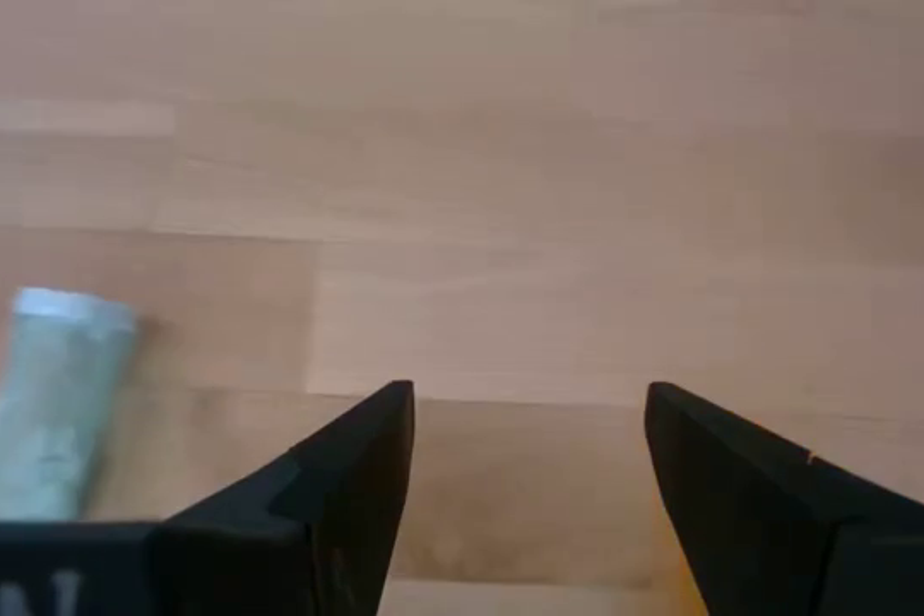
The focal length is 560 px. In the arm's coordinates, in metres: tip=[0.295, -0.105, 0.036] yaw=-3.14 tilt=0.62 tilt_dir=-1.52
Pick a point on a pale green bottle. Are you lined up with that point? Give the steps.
Pale green bottle: pixel (52, 411)
Going straight down, the gripper lands at: (531, 420)
Offset right in the image ≈ -0.127 m
Offset up in the image ≈ 0.000 m
Image right, in the arm's axes = (cos(yaw), sin(yaw)) = (cos(-3.14), sin(-3.14)) = (-1.000, -0.002)
Image up, in the arm's axes = (-sin(yaw), cos(yaw)) = (0.002, -1.000)
Move = offset right × image right + offset up × image up = -0.127 × (-1.000, -0.002) + 0.000 × (0.002, -1.000) = (0.127, 0.000) m
Target = tip + move = (0.295, -0.105) + (0.127, 0.000) = (0.422, -0.105) m
Distance to move = √(0.127² + 0.000²) = 0.127 m
Lined up (within 0.02 m)? 0.127 ≥ 0.02, so no
